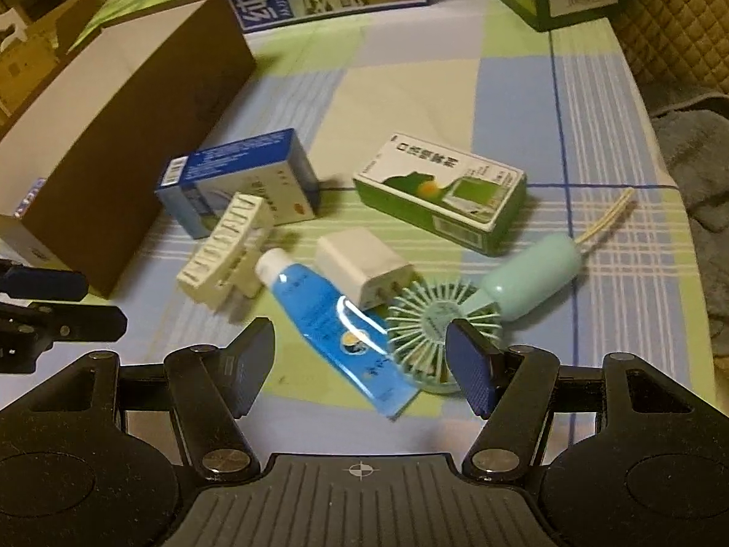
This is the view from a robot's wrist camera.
the blue carton seen at x=267, y=165 z distance from camera: 13 inches.
viewer distance to the blue tube: 11 inches.
closest between the brown box seen at x=62, y=187 and the white charger plug: The white charger plug.
